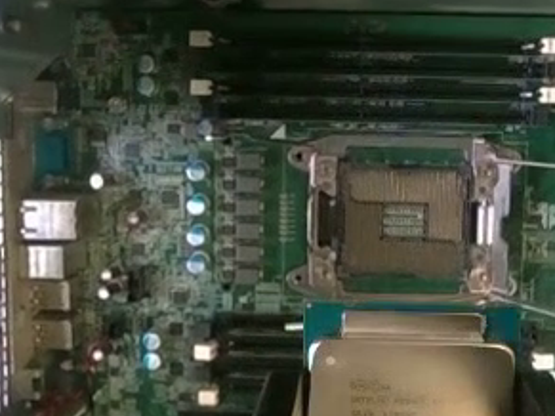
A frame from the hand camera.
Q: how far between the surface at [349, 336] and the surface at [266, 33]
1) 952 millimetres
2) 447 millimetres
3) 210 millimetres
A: 3
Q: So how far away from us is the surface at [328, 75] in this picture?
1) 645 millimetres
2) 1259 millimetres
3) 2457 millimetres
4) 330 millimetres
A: 4
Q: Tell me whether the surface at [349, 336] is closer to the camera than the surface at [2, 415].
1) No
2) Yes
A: 2
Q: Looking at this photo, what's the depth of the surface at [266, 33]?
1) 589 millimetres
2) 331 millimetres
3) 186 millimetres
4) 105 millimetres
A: 2
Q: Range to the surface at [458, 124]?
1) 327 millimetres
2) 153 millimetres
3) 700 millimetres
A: 1
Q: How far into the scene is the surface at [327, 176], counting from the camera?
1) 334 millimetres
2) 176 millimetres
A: 1
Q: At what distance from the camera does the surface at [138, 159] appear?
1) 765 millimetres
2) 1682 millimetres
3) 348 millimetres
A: 3
